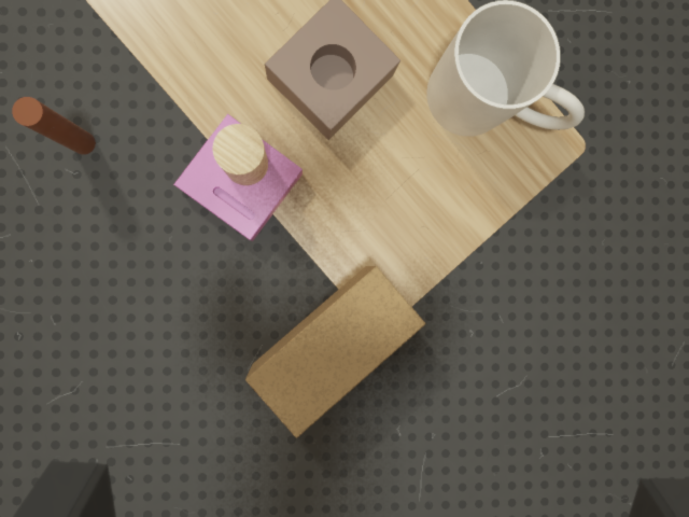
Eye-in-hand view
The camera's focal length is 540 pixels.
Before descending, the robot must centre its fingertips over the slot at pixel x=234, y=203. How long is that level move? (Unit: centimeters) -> 11.8 centimetres
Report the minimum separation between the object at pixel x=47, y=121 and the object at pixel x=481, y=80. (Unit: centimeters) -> 26.2 centimetres
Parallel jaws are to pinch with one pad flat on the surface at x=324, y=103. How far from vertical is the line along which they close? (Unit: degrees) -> 0 degrees
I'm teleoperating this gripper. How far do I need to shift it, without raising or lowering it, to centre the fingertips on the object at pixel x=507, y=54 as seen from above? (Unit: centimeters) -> 22.7 centimetres
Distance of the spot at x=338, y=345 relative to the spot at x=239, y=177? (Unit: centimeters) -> 13.3 centimetres
